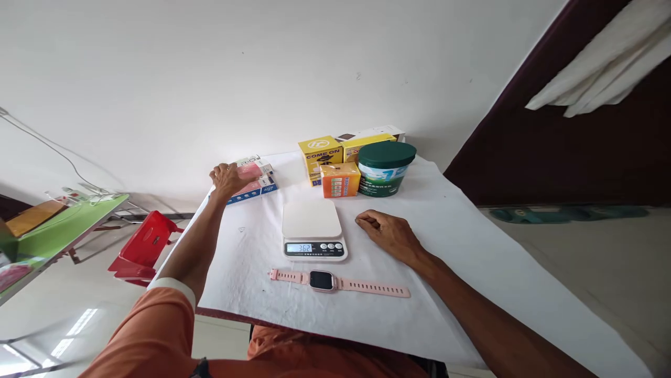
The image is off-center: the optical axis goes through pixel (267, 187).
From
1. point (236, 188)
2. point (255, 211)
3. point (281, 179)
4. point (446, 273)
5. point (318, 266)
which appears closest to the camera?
point (446, 273)

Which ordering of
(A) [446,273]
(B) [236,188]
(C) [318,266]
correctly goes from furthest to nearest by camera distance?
(B) [236,188], (C) [318,266], (A) [446,273]

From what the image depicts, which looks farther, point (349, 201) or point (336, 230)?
point (349, 201)

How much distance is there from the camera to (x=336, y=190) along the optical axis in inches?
17.89

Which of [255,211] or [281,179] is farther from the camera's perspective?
[281,179]

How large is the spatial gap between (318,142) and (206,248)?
0.429m

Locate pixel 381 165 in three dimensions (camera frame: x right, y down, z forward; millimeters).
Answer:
(240, -62, 354)

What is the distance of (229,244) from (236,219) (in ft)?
0.312

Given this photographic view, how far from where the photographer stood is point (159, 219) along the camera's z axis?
966mm

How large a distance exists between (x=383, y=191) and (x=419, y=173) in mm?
153

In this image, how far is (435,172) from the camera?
1.479 feet

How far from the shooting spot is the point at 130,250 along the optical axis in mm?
761

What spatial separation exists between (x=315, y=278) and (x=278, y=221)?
0.188m

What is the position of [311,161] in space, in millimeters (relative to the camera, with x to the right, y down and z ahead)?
(121, -92, 451)

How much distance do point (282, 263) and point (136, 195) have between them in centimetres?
146.5

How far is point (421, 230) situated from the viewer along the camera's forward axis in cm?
35.2

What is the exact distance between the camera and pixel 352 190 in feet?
1.462

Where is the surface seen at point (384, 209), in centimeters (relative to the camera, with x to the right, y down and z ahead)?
(28.9, 7.1, 41.2)

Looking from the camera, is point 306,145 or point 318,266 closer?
point 318,266

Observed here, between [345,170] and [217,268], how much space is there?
0.437 metres

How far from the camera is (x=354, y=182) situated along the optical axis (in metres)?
0.413

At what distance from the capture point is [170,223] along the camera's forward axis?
1.082 m

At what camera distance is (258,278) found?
1.158 feet
